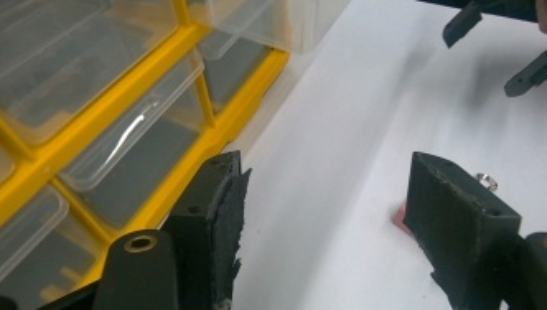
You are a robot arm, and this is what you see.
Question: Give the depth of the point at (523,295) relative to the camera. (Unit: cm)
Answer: It's roughly 6.4 cm from the lens.

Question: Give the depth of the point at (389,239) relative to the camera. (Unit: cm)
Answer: It's roughly 26.6 cm from the lens.

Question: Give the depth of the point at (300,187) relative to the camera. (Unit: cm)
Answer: It's roughly 29.9 cm from the lens.

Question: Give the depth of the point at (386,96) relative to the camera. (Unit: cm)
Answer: It's roughly 36.2 cm from the lens.

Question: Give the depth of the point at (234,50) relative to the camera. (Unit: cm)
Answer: It's roughly 30.6 cm from the lens.

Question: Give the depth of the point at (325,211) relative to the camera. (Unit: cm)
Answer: It's roughly 28.4 cm from the lens.

